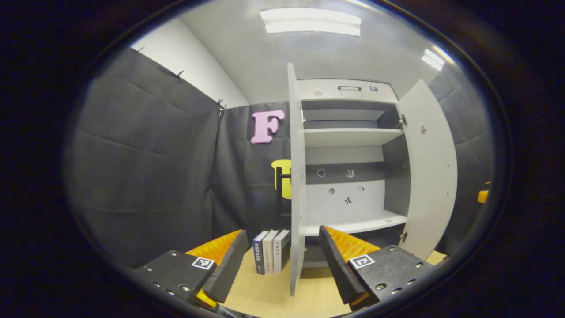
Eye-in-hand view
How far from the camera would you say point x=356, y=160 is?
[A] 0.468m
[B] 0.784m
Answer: B
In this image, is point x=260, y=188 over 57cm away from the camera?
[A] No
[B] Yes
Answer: B
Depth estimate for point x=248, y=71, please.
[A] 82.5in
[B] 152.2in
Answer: A
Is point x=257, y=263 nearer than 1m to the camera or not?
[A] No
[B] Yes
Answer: B
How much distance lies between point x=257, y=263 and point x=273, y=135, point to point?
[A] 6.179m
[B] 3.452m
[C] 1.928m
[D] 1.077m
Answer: D
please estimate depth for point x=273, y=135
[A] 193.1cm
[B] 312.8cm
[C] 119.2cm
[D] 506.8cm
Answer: C
